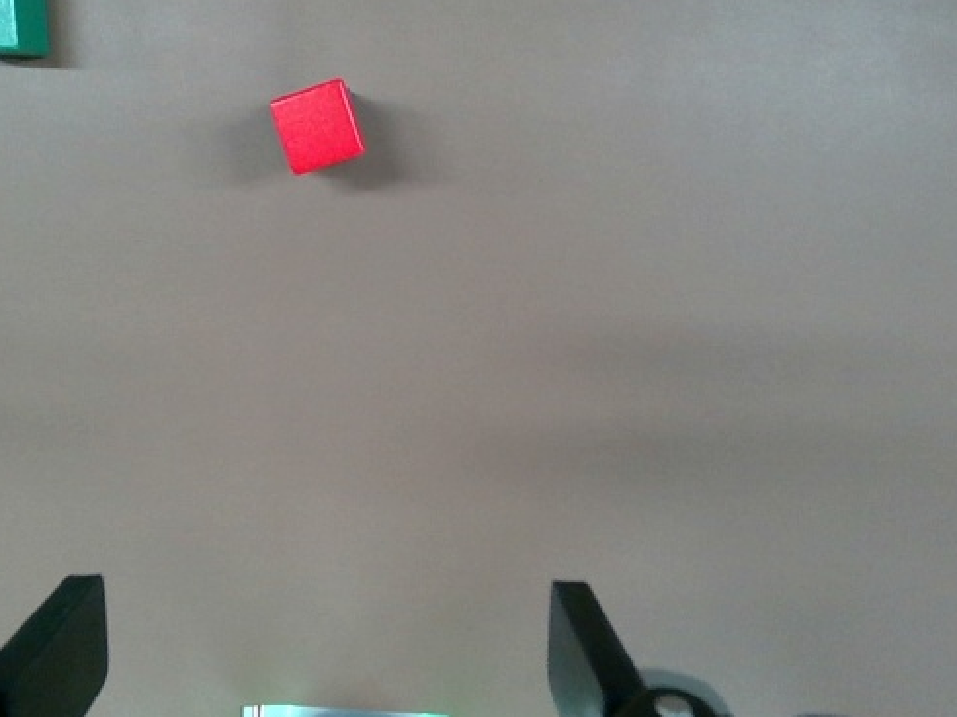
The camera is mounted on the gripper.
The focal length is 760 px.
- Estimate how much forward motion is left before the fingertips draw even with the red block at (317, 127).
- 13.6 in
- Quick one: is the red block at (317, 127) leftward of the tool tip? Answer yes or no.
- Yes
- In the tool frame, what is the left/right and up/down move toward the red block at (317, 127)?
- Left by 1.2 in / up by 5.8 in
